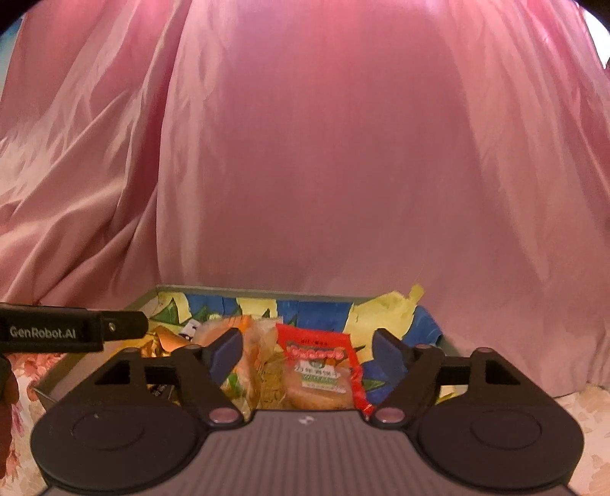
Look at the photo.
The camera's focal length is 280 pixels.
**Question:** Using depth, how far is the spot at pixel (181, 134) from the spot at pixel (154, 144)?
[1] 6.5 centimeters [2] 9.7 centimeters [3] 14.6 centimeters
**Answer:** 1

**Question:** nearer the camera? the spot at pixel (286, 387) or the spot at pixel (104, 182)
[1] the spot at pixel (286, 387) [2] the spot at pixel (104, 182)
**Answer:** 1

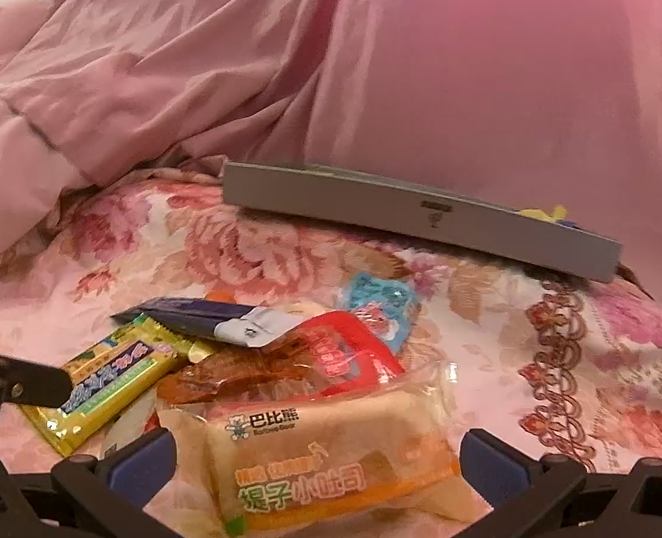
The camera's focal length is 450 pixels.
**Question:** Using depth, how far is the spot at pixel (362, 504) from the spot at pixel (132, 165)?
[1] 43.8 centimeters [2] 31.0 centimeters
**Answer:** 1

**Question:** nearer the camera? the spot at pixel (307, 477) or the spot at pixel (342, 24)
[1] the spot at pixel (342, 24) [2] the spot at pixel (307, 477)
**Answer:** 2

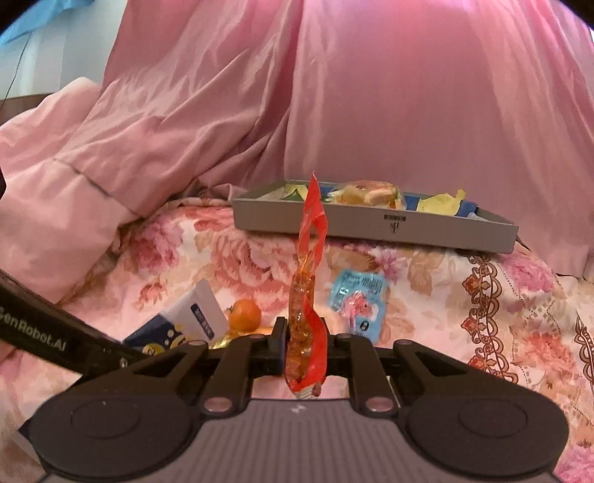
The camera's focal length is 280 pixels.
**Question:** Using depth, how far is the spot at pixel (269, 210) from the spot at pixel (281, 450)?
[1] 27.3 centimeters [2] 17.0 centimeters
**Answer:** 1

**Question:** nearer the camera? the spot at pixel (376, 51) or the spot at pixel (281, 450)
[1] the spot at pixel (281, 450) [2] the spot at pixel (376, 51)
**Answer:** 1

